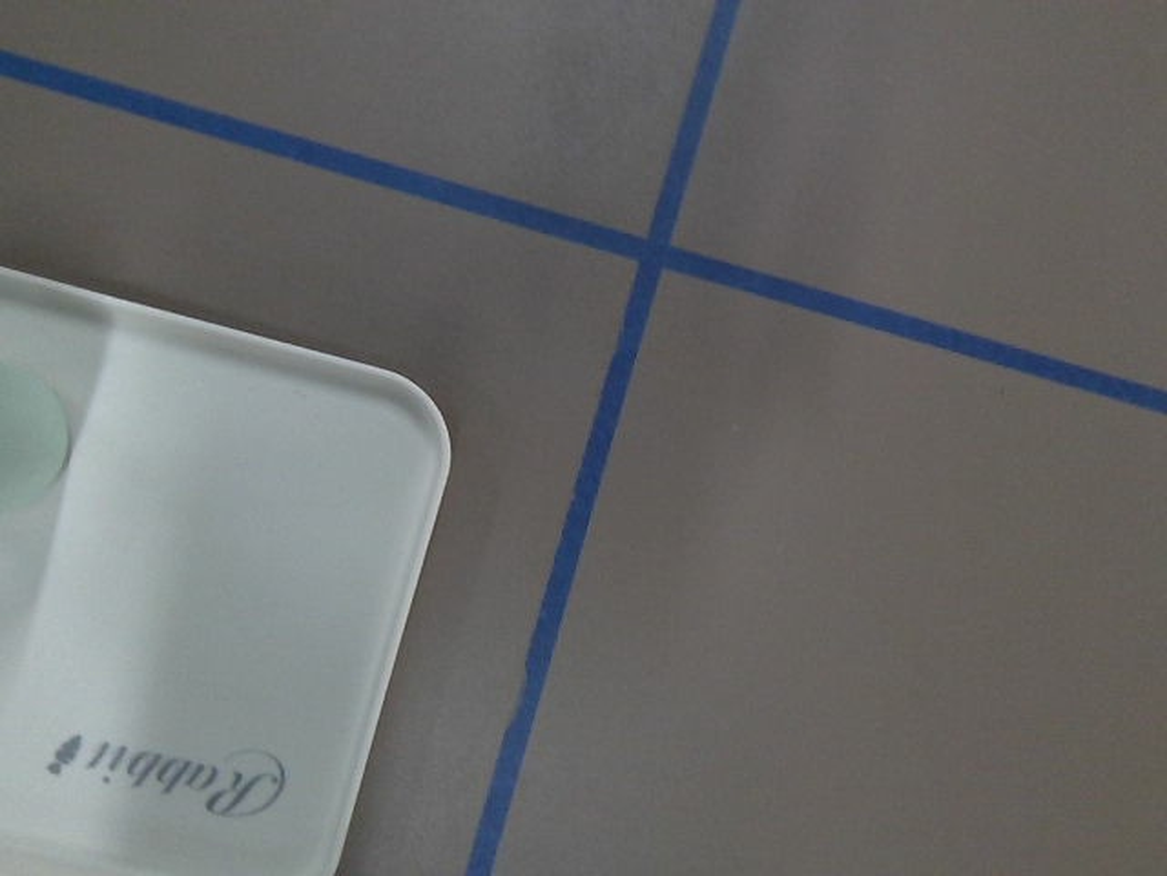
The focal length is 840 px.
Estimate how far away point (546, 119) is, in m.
0.351
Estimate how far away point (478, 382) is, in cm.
34.5
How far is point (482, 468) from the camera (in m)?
0.344
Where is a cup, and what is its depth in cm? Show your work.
Position in the image: (22, 440)
Edge pixels: (35, 378), (35, 502)
Size in pixels = 502 − 378 = 124 px
Physical size ≈ 4.8 cm
Distance = focal length × physical size / size in pixels = 840 × 4.8 / 124 = 32.5 cm
